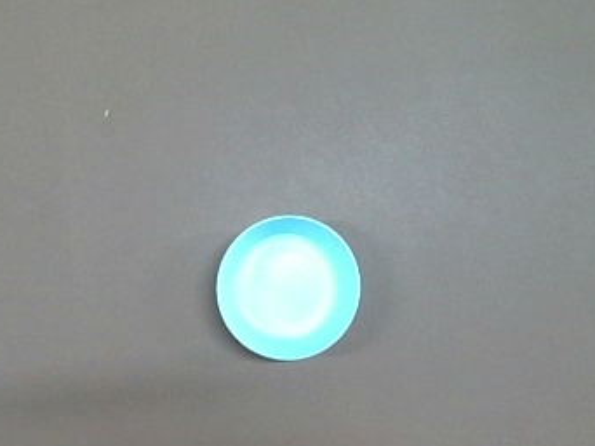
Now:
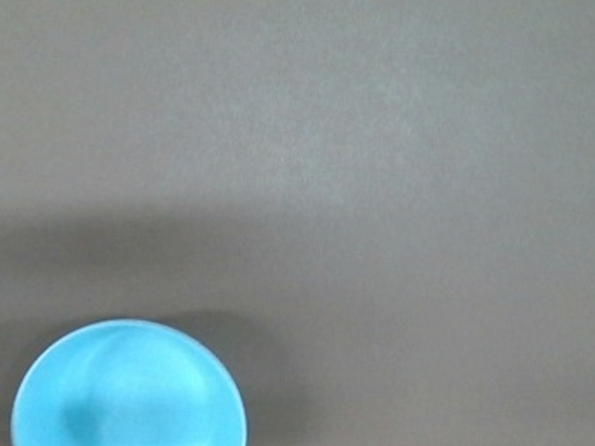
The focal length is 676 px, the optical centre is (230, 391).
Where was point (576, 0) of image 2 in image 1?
[547, 22]
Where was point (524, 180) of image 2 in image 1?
[526, 130]
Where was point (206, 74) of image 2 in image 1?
[328, 76]
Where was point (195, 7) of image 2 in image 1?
[321, 39]
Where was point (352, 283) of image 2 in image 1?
[422, 199]
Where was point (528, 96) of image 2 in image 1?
[523, 79]
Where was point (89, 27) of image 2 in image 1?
[259, 53]
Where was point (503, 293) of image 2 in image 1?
[519, 202]
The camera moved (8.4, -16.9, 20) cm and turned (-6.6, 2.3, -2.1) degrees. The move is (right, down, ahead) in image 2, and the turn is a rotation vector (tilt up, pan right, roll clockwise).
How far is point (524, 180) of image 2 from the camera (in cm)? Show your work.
Same point in image 1: (526, 130)
Lens distortion: small
Corrected for the turn = (526, 130) rotated by (6.6, -2.3, 2.1) degrees = (520, 53)
Parallax in y = 53 - 180 = -127 px
Pixels from centre = 53 - 391 = -338 px
Depth = (focal length * move down - pixels from centre * move ahead) / parallax = (676 * (-16.9) - (-338) * 20) / (-127) = (-11424.4 - (-6760)) / (-127) = -4664.4 / (-127) = 36.7 cm
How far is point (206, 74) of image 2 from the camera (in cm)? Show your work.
Same point in image 1: (328, 76)
Lens distortion: small
Corrected for the turn = (328, 76) rotated by (6.6, -2.3, 2.1) degrees = (319, -19)
Parallax in x = 319 - 206 = 113 px
Pixels from centre = 319 - 230 = 89 px
Depth = (focal length * move right - pixels from centre * move ahead) / parallax = (676 * 8.4 - 89 * 20) / 113 = (5678.4 - 1780) / 113 = 3898.4 / 113 = 34.5 cm
